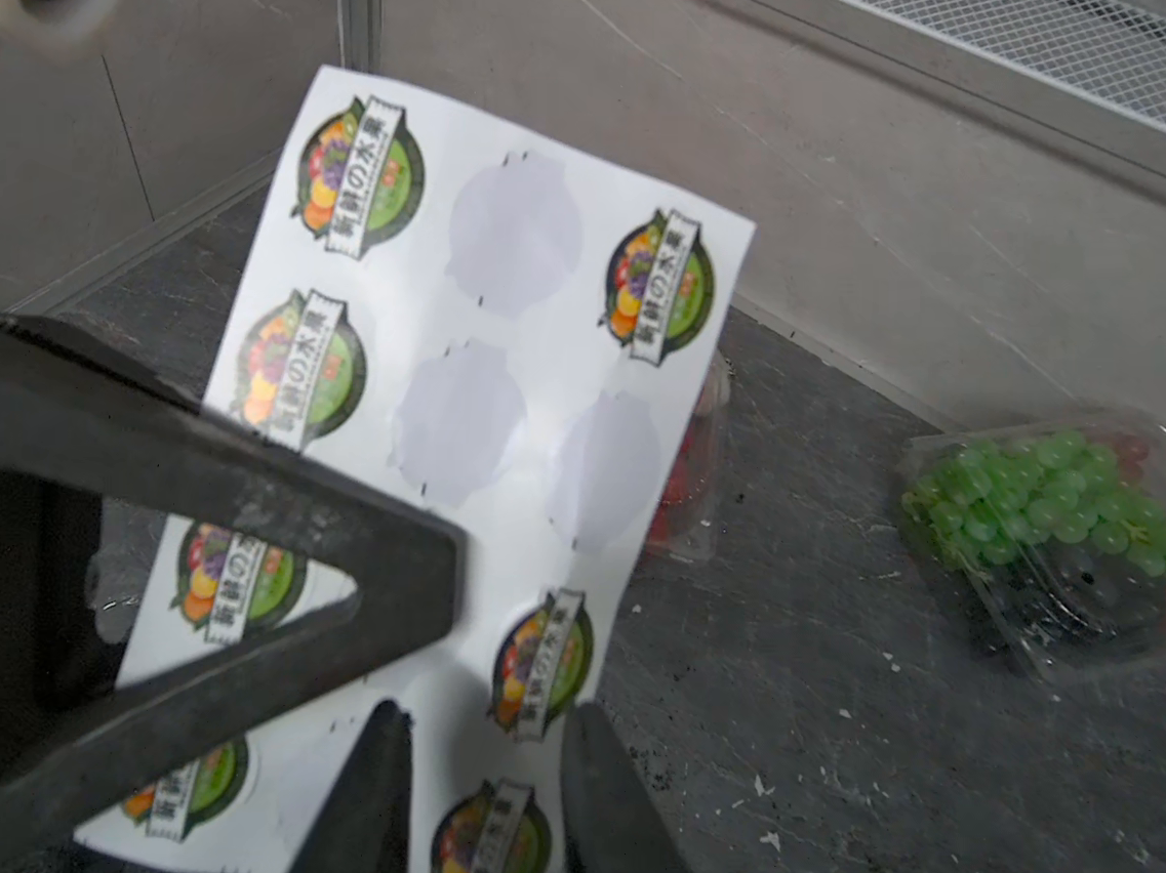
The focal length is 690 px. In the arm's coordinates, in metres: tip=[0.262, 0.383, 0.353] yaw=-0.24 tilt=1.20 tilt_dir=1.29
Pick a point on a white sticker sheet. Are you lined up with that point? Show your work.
White sticker sheet: pixel (527, 283)
Going straight down, the gripper lands at: (488, 758)
Offset right in the image: about 0.001 m
Offset up in the image: about 0.051 m
Image right, in the arm's axes = (cos(yaw), sin(yaw)) = (cos(-0.24), sin(-0.24)) = (0.971, -0.238)
Image up, in the arm's axes = (-sin(yaw), cos(yaw)) = (0.238, 0.971)
Move = offset right * image right + offset up * image up = 0.001 * (0.971, -0.238) + 0.051 * (0.238, 0.971) = (0.013, 0.049) m
New position = tip + move = (0.262, 0.383) + (0.013, 0.049) = (0.275, 0.432) m
Length of the move = sqrt(0.013^2 + 0.049^2) = 0.051 m
Lined up (within 0.02 m)? 0.051 >= 0.02, so no
